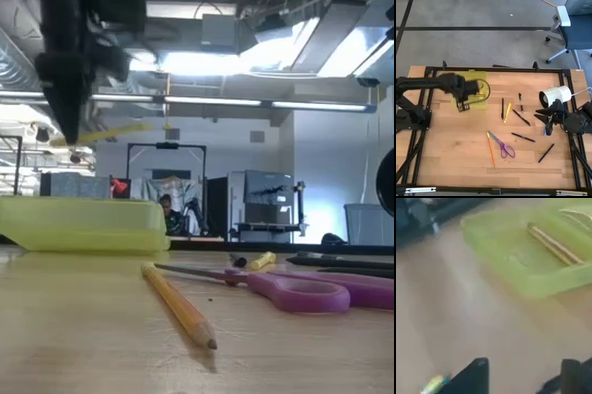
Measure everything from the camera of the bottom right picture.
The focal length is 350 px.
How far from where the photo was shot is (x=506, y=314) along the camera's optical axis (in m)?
0.487

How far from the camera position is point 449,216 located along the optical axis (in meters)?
0.731

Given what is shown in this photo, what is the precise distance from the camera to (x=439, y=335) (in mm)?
491

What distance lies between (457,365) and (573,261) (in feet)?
0.756

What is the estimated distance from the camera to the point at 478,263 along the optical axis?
596 millimetres

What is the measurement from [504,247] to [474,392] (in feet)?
1.751

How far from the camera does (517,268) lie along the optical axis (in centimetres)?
43.9

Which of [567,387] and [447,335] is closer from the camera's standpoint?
[567,387]

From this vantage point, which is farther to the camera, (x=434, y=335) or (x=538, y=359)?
(x=434, y=335)

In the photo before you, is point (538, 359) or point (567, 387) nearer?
point (567, 387)

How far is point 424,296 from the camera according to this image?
0.565 meters

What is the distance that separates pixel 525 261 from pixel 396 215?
294mm

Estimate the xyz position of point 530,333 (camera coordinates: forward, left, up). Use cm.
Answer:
(45.3, -4.7, -4.8)

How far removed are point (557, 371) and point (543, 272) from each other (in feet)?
0.584

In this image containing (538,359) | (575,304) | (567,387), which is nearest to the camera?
(567,387)

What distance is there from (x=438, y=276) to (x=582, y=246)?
239 millimetres

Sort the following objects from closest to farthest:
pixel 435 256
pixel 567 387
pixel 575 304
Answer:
pixel 567 387 → pixel 575 304 → pixel 435 256

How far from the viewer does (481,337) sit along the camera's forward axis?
0.468m

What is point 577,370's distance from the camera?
0.091 m

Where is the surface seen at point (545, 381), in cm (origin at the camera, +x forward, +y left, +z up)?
(39.3, -5.8, -9.7)

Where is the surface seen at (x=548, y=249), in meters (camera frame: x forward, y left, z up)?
(0.567, -0.087, 0.074)

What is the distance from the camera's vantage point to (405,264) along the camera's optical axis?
65.3cm

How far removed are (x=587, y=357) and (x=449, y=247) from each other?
357mm
